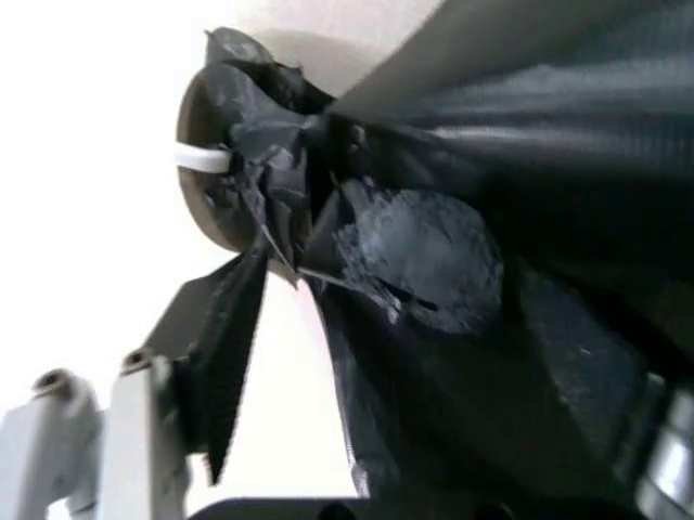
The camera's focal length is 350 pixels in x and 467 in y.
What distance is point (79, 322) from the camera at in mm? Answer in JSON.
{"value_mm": 259}
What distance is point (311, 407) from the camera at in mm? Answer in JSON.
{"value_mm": 220}
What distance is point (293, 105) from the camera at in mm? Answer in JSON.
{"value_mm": 137}
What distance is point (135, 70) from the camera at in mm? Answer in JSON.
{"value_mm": 167}
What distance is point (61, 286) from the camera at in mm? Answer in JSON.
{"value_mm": 248}
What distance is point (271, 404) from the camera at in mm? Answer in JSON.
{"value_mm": 231}
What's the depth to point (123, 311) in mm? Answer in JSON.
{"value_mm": 238}
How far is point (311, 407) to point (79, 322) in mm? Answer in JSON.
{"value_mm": 184}
